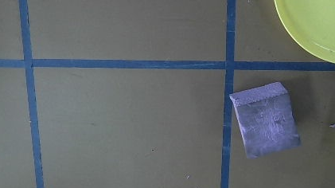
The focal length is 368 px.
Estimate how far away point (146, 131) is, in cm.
46.4
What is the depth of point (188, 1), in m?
0.421
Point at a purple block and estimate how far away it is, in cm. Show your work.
Pixel: (265, 121)
Edge pixels: (257, 87), (275, 151)
Size in pixels = sqrt((275 - 257)^2 + (151 - 87)^2) = 66 px
True size ≈ 7.7 cm
Depth = focal length * true size / size in pixels = 368 * 7.7 / 66 = 42.9 cm
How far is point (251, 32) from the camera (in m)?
0.425
